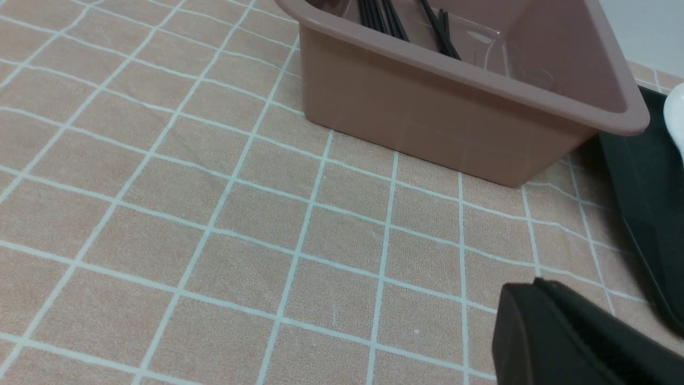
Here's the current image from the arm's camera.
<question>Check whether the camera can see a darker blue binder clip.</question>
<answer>No.</answer>
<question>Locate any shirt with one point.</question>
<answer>I can't see the shirt here.</answer>
